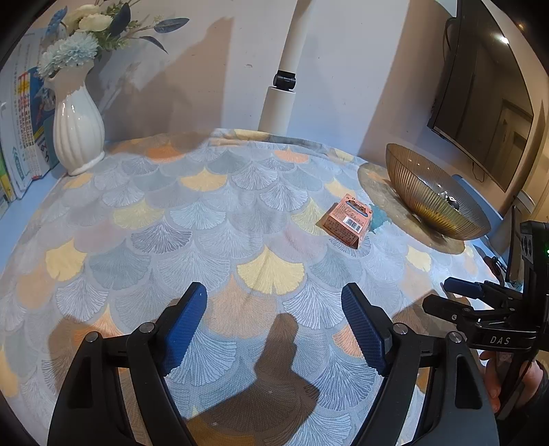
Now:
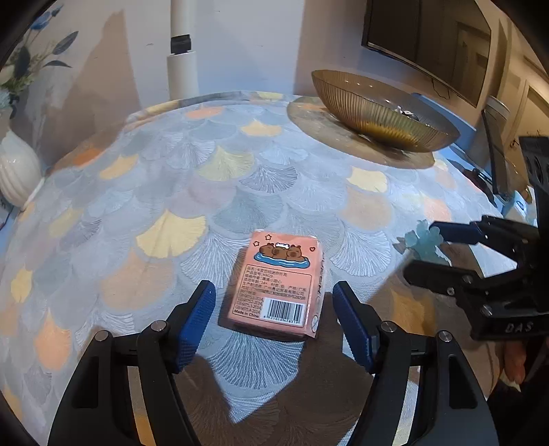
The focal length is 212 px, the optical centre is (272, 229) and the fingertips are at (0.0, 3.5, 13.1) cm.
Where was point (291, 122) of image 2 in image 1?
[362, 189]
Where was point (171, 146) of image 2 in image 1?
[265, 182]
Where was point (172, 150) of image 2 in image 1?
[266, 186]
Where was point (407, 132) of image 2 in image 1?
[450, 220]
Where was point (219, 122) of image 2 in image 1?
[307, 173]
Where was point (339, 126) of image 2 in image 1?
[398, 202]
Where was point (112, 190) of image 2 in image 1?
[200, 204]
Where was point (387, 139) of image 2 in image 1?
[434, 223]
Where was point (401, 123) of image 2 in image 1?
[446, 211]
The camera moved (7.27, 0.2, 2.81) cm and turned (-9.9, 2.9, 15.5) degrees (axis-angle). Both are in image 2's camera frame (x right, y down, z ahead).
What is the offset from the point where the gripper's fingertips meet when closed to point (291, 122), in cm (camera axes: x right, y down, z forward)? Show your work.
Match in image 1: (362, 189)
Lens distortion: too large to triangulate
Estimated depth ~ 27.4 cm
Right of the camera ~ 2.8 cm
Down from the camera ~ -15.3 cm
Offset = (right, down, depth) - fingertips = (2.8, -15.3, 27.4) - (0.0, 3.5, 13.1) = (2.8, -18.8, 14.3) cm
Between the fingers? no
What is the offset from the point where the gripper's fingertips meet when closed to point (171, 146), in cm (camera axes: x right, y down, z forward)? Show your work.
Match in image 1: (265, 182)
Lens distortion: too large to triangulate
Estimated depth ~ 20.6 cm
Right of the camera ~ -11.4 cm
Down from the camera ~ -9.3 cm
Offset = (right, down, depth) - fingertips = (-11.4, -9.3, 20.6) - (0.0, 3.5, 13.1) = (-11.4, -12.8, 7.5) cm
Between the fingers? no
